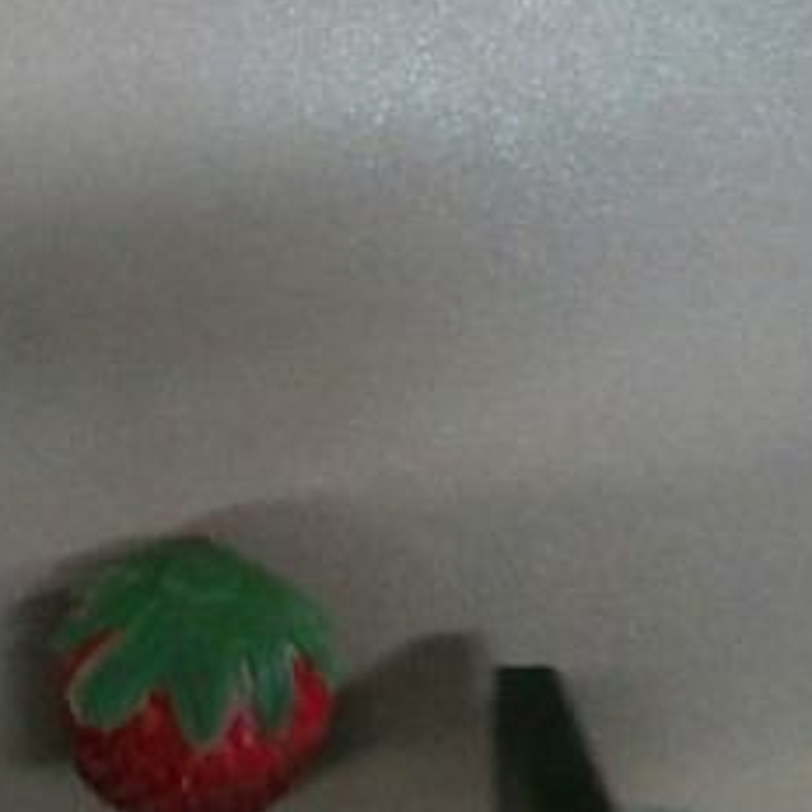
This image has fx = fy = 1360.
- Work out how far the small red strawberry is from the camera's viewpoint. Report lengths in mm.
- 146 millimetres.
- how wide the small red strawberry is? Report lengths in mm.
- 31 millimetres.
